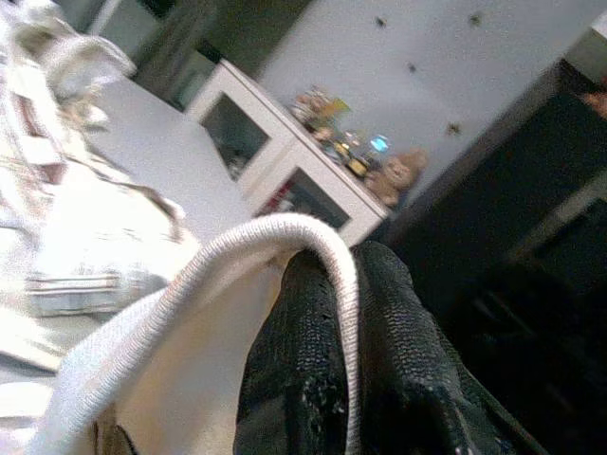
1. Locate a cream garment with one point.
(191, 284)
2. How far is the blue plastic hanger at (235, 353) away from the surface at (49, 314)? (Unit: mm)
Blue plastic hanger not visible
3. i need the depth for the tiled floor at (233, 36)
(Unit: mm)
No tiled floor in view
